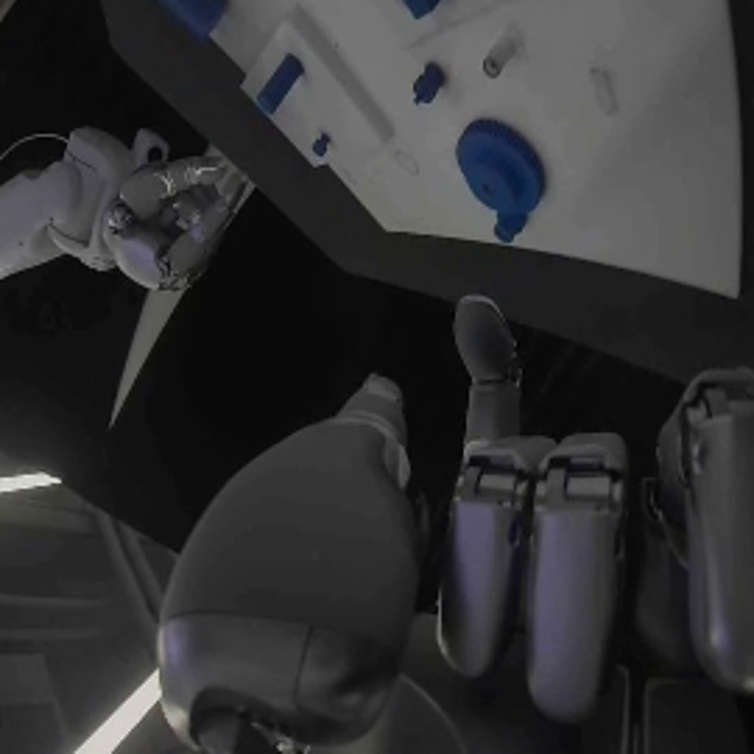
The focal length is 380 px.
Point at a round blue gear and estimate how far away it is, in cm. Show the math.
Position in the image: (501, 168)
Edge pixels: (475, 121), (527, 214)
Span in the image = sqrt((527 - 475)^2 + (214 - 121)^2) = 107 px
Actual span ≈ 6.0 cm
Distance from the camera = focal length * actual span / span in the image = 380 * 6.0 / 107 = 21.3 cm
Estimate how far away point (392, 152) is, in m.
0.305
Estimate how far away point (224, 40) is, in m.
0.266
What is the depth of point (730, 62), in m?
0.095
